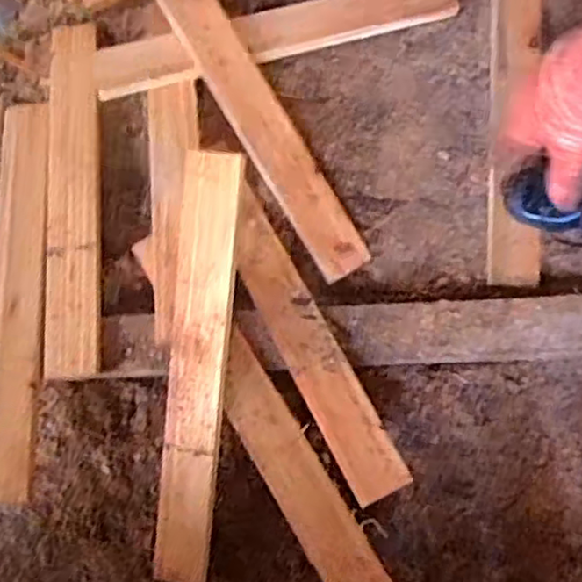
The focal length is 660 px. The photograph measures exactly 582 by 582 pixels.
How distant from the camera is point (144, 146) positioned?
0.924m

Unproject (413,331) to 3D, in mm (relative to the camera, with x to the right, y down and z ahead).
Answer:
(148, 49, 794)

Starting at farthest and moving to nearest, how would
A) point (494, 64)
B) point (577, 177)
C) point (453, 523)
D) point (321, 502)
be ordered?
point (494, 64)
point (453, 523)
point (321, 502)
point (577, 177)

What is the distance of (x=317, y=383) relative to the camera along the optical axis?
739mm

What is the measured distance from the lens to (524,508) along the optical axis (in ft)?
2.588

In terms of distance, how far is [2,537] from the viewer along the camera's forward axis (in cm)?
80.4

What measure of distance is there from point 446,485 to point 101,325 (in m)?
0.462

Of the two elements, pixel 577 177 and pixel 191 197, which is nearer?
pixel 577 177

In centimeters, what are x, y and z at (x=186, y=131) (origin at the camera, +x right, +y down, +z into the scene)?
(-14.1, -21.5, 89.7)

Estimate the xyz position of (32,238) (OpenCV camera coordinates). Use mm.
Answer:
(-325, -66, 837)

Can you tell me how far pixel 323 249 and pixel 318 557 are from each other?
36.2 cm

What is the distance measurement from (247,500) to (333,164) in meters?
0.448

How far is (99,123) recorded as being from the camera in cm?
87.7

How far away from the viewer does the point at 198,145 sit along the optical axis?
0.903 m

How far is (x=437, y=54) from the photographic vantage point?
92.4 centimetres

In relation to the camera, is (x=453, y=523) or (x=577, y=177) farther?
(x=453, y=523)

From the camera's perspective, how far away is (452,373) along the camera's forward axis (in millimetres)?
817

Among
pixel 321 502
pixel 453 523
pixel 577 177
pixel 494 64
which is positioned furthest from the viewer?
pixel 494 64

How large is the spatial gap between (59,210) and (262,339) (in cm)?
30.6

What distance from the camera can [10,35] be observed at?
3.109 feet

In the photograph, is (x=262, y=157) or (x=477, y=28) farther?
(x=477, y=28)

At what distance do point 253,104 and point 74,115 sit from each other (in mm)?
233

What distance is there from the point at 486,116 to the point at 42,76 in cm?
62.6
